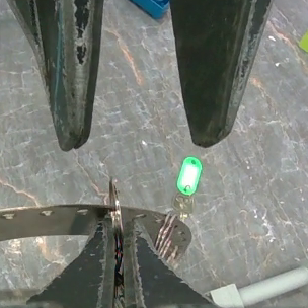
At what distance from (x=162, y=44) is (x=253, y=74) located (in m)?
0.13

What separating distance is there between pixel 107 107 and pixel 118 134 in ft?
0.12

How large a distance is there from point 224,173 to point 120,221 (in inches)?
15.12

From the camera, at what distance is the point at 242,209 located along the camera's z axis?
50.0cm

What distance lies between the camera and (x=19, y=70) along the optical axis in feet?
1.56

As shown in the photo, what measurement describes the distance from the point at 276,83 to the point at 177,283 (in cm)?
56.3

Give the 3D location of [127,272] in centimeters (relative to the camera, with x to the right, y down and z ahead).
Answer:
(-0.6, 2.7, 9.7)

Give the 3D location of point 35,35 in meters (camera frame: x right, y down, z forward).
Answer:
(-0.032, -0.031, 0.116)

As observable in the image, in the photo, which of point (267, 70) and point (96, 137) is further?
point (267, 70)

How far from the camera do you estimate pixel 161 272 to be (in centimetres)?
9.4

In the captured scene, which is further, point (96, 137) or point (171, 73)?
point (171, 73)

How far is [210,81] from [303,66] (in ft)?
1.90

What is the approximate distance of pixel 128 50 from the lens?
0.55 meters

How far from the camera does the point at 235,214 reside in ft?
1.62

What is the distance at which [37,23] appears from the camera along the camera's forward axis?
116 millimetres

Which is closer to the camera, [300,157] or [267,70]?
[300,157]

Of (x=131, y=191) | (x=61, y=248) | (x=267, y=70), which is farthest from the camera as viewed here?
(x=267, y=70)

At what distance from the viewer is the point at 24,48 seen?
0.49 m

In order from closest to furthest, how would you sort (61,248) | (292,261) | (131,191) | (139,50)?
(61,248) → (131,191) → (292,261) → (139,50)

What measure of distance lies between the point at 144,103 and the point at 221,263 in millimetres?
201

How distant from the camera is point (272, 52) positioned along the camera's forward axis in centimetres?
64.1

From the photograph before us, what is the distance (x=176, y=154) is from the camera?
1.644 feet

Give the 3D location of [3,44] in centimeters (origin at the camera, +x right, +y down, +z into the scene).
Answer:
(-16.8, -12.1, 48.4)
